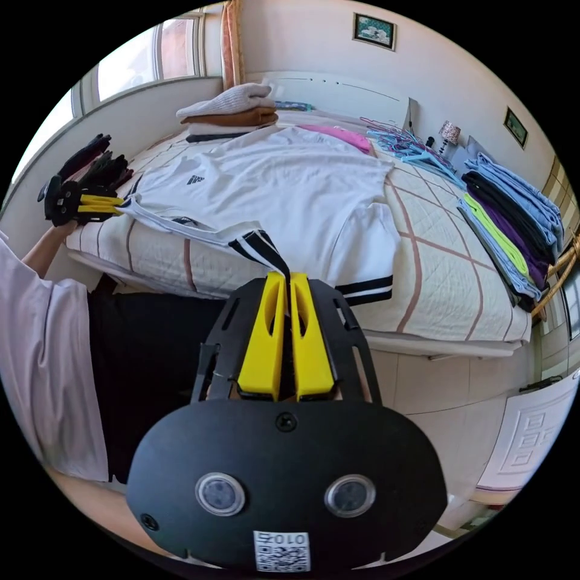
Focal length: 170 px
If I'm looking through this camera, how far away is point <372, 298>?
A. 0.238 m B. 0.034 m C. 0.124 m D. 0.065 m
A. 0.238 m
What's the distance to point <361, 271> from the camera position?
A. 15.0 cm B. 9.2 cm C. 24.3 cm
C. 24.3 cm
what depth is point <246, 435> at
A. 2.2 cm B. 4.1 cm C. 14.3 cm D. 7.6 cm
B. 4.1 cm
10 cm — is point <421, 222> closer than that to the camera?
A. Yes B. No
B. No
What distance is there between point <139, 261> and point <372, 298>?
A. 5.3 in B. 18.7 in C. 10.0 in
B. 18.7 in
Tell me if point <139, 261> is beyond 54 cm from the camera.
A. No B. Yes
A. No
